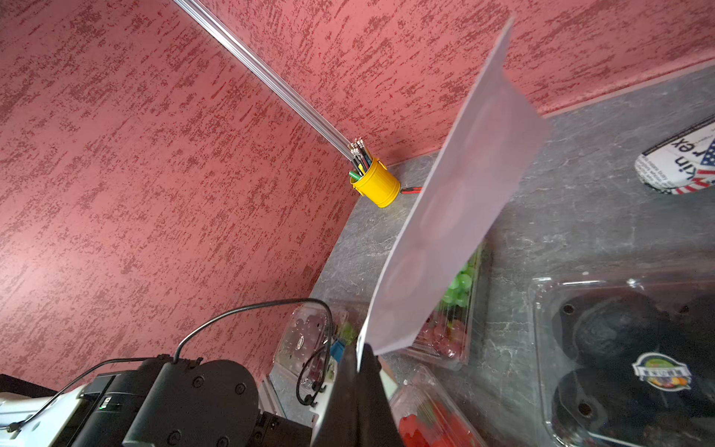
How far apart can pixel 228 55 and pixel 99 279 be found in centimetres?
63.9

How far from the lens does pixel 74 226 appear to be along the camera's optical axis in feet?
1.849

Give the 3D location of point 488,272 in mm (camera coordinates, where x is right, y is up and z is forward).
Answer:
(211, -77, 389)

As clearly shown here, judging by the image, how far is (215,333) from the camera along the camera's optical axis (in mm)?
699

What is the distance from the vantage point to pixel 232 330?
2.364 ft

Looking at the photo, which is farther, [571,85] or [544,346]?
[571,85]

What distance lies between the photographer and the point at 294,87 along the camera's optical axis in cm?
79.4

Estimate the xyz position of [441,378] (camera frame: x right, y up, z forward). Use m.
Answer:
(0.128, -0.215, 0.362)

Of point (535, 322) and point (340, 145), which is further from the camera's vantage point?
point (340, 145)

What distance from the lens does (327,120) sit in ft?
2.812

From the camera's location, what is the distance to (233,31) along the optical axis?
71.0 cm

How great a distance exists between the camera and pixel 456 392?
1.110ft

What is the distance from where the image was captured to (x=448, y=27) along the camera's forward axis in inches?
17.25

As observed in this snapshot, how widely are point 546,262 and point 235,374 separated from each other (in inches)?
15.04

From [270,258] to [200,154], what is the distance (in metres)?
0.338

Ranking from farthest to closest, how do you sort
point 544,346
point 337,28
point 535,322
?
point 337,28 > point 535,322 > point 544,346

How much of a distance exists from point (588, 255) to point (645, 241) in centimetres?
4.9
